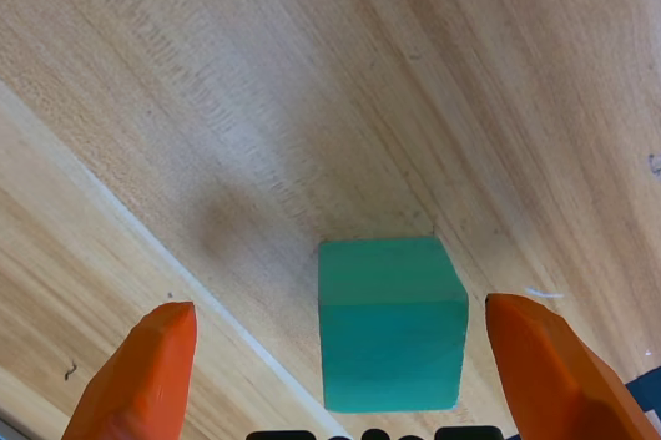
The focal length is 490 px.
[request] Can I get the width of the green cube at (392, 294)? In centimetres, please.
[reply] 3.9 centimetres
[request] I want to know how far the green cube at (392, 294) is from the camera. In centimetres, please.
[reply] 13.4 centimetres
